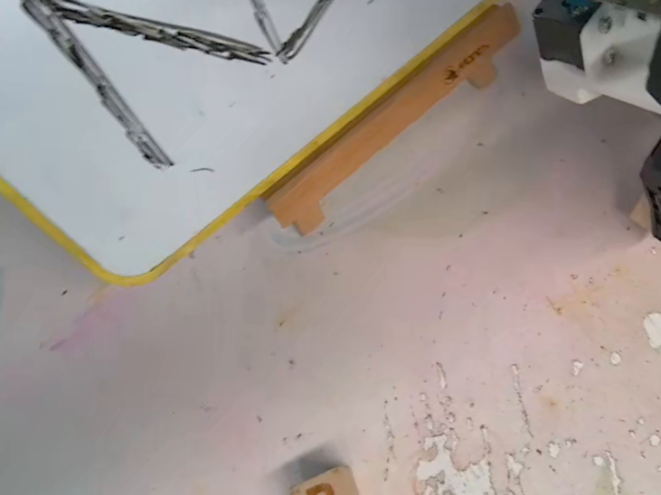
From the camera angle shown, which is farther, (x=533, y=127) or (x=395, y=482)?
(x=533, y=127)

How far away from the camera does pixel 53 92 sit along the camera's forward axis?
0.310m

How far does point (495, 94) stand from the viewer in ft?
1.363

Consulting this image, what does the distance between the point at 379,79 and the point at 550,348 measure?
18.6cm

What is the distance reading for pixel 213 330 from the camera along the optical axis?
0.410m

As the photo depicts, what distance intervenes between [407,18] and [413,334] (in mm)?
180

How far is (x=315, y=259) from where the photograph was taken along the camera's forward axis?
40.9 centimetres

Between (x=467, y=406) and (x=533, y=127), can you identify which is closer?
(x=467, y=406)

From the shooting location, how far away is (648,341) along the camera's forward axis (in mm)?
338

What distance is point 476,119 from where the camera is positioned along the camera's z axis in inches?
16.25

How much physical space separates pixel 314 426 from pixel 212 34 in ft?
0.706

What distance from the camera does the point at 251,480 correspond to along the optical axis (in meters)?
0.372

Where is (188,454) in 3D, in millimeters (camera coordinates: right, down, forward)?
(-83, 120, 387)

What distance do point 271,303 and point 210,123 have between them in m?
0.117

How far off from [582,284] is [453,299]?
81 millimetres

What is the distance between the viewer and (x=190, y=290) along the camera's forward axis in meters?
0.424

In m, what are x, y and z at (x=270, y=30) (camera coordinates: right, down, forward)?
(-0.029, -0.108, 0.337)

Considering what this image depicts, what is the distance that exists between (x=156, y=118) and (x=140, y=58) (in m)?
0.029

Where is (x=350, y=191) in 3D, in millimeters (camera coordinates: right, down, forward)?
(17, -34, 418)

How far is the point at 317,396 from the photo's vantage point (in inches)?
14.89
